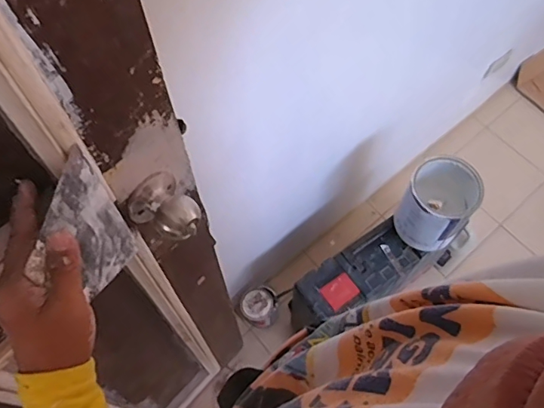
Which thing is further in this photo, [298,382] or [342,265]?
[342,265]

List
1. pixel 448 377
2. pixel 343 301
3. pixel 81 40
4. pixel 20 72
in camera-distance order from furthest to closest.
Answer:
pixel 343 301 > pixel 81 40 > pixel 20 72 > pixel 448 377

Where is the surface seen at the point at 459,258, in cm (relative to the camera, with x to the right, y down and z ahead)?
(73.3, 21.3, 184.6)

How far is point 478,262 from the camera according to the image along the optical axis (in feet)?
5.953

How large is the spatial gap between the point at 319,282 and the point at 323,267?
0.043 meters

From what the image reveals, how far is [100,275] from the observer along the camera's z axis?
456 millimetres

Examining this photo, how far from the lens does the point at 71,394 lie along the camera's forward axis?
382mm

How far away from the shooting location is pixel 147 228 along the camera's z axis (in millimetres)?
597

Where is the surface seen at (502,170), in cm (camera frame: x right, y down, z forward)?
(98.0, -14.3, 200.0)

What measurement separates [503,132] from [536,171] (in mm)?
231

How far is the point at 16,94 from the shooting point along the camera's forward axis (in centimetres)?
33.3

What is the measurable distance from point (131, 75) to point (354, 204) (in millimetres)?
1496

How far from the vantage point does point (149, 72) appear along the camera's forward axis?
44.0cm

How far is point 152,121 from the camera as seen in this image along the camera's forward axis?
48.6cm

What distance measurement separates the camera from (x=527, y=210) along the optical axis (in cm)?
190.7

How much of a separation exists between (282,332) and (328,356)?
1294 millimetres

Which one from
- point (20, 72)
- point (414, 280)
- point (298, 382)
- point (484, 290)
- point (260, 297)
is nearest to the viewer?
point (484, 290)

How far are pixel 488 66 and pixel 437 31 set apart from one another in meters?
0.250

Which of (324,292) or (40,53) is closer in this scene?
(40,53)

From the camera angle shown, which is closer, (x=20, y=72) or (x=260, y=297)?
(x=20, y=72)

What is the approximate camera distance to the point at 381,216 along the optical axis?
6.115 feet

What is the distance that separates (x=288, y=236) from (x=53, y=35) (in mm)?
1436

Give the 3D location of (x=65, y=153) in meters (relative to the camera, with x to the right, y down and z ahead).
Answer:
(-0.164, -0.040, 0.400)
